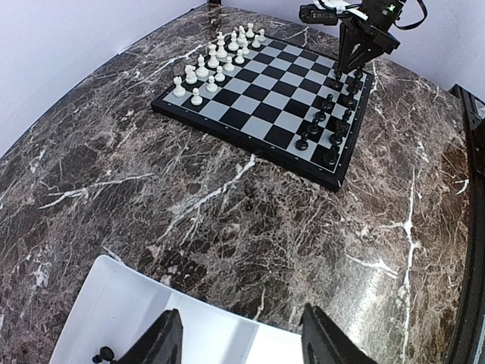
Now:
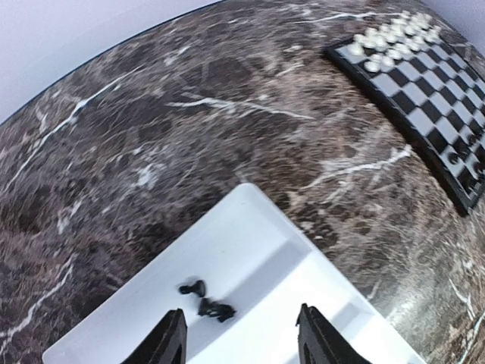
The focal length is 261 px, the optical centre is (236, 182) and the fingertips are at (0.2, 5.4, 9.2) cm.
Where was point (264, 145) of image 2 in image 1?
[118, 214]
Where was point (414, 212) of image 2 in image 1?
[277, 213]
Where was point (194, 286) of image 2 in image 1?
[102, 353]
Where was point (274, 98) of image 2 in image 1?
[117, 169]
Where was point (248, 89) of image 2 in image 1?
[96, 170]
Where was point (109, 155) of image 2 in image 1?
[10, 267]
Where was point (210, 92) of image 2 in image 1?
[67, 185]
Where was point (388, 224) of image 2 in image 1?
[252, 236]
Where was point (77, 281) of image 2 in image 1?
out of view
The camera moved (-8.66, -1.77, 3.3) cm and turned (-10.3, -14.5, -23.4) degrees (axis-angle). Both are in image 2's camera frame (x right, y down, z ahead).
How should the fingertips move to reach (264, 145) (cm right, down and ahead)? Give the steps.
Match in image 1: (118, 214)
Lens distortion: too large to triangulate
Depth by eye ~ 26.9 cm
Right of the camera = (x - centre x) * depth / focal length = (264 - 236) * 26.9 / 261 = 2.9 cm
Down from the camera = (y - centre y) * depth / focal length = (145 - 182) * 26.9 / 261 = -3.8 cm
From the fingertips = (right, down, depth) - fingertips = (2.9, -3.8, 26.9) - (0.2, 5.4, 9.2) = (2.7, -9.2, 17.7) cm
Between the fingers? no
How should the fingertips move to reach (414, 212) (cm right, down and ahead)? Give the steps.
Match in image 1: (277, 213)
Lens distortion: too large to triangulate
Depth by eye ~ 23.6 cm
Right of the camera ~ 19.3 cm
Down from the camera ~ 3.2 cm
From the fingertips = (right, down, depth) - fingertips = (19.3, 3.2, 23.6) - (0.2, 5.4, 9.2) = (19.1, -2.2, 14.4) cm
Between the fingers? no
